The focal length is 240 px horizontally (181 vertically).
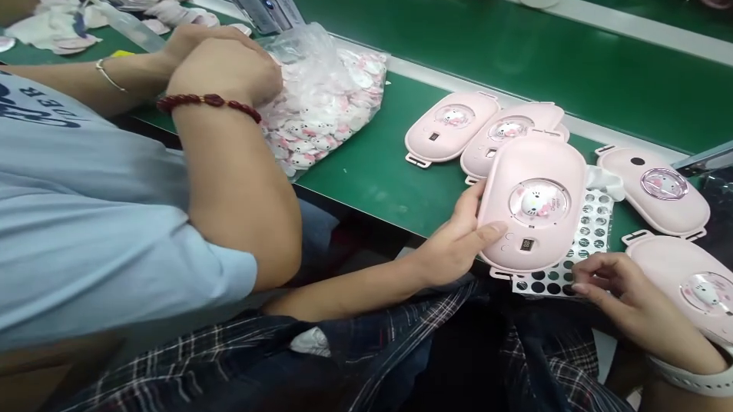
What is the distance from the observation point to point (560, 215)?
17.6 cm

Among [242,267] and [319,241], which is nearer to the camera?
[242,267]

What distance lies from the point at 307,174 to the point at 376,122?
5.85 inches

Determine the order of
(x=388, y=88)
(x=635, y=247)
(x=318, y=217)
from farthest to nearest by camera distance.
(x=318, y=217), (x=388, y=88), (x=635, y=247)

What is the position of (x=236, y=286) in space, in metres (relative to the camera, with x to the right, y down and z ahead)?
(-0.097, 0.085, 0.232)

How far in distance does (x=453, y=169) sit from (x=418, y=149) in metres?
0.064

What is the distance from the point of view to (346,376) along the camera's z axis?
0.160 m

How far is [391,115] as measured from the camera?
0.385m

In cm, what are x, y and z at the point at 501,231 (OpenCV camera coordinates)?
(11.1, 2.9, 17.8)

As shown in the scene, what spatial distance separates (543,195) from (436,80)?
340 mm

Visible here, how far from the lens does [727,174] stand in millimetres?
213

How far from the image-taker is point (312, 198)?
516mm

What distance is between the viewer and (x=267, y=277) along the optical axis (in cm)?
26.0

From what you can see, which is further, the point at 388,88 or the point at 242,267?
the point at 388,88

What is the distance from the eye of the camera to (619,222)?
24.0 cm

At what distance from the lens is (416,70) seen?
403 mm

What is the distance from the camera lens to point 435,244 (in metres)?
0.199

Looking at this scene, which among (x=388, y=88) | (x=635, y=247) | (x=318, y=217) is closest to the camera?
(x=635, y=247)

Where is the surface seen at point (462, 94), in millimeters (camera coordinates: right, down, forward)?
(147, -231, 347)

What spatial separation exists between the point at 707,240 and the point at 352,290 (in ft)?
1.483

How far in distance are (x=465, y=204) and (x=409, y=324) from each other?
0.475ft

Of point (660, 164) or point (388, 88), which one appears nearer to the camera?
point (660, 164)

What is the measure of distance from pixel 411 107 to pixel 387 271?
12.98 inches
